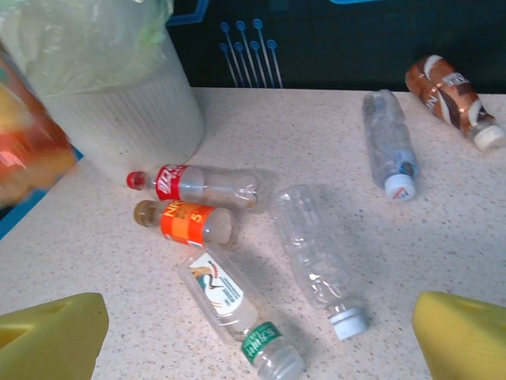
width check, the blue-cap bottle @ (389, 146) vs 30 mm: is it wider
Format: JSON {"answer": true}
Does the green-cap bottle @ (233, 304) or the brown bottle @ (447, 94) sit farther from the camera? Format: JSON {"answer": "brown bottle"}
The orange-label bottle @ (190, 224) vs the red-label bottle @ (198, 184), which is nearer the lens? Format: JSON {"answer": "orange-label bottle"}
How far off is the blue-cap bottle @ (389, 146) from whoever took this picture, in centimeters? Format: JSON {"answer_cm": 38.6}
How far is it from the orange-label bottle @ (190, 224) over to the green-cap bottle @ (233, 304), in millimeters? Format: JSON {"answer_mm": 120}
